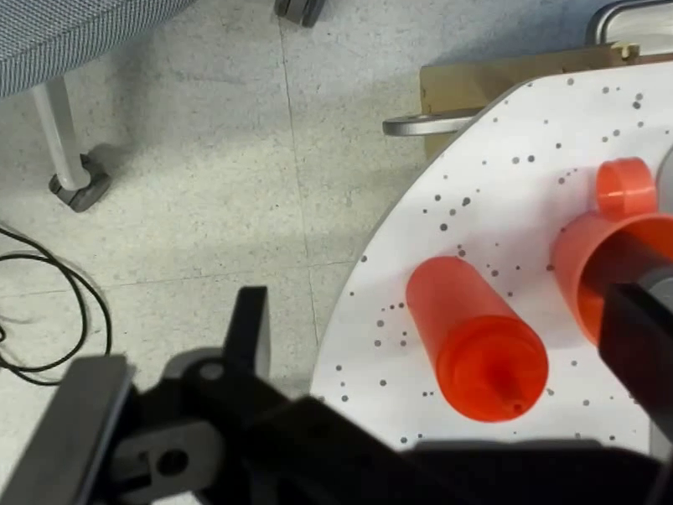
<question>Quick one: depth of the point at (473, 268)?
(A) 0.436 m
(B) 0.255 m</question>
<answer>B</answer>
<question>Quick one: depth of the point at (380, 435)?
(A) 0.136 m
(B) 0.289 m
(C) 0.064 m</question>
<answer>B</answer>
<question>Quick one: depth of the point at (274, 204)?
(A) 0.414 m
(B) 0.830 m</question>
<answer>B</answer>
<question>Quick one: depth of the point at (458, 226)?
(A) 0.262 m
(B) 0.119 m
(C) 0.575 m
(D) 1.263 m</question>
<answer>A</answer>
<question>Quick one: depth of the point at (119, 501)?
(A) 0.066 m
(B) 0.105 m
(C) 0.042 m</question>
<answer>B</answer>
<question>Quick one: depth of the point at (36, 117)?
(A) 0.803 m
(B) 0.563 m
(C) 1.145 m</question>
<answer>A</answer>
